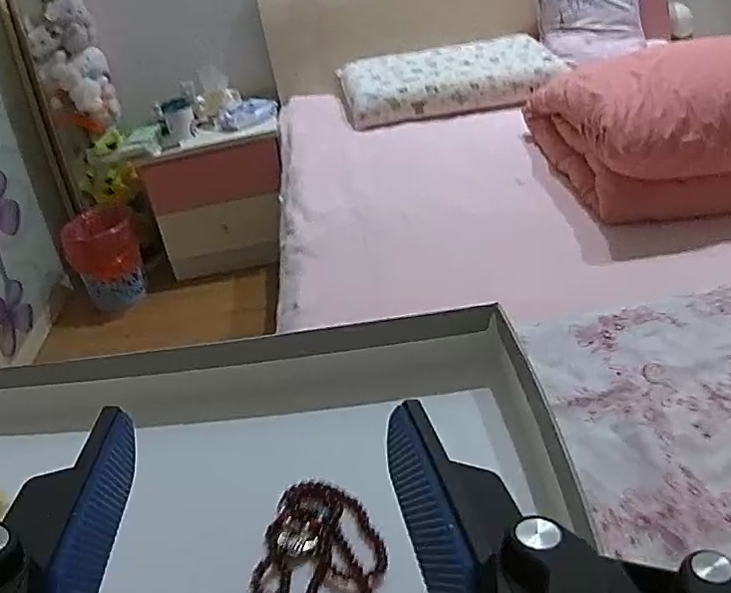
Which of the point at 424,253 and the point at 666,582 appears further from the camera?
the point at 424,253

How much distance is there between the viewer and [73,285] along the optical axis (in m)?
2.053

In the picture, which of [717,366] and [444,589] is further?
[717,366]

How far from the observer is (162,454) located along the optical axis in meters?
0.292

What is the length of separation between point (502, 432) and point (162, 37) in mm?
2006

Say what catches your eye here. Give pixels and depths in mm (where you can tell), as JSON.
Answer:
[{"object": "dark red bead necklace", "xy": [323, 543]}, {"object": "shallow white tray", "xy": [533, 404], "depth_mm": 261}]

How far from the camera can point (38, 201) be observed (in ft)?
6.176

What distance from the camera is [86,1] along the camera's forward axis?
1782mm

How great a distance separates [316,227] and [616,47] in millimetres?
1245

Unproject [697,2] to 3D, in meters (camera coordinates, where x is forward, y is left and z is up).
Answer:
(1.957, -1.352, 1.096)

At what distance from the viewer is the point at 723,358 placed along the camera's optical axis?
29.2cm

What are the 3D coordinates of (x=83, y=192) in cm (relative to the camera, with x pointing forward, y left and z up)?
(204.0, 101.3, 37.4)

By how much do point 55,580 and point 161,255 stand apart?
2.077 meters

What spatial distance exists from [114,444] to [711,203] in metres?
1.128

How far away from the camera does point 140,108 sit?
1.994 metres

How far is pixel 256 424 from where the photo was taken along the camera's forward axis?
0.306 metres

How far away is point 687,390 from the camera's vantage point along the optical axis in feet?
0.920

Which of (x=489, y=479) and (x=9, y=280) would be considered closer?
(x=489, y=479)
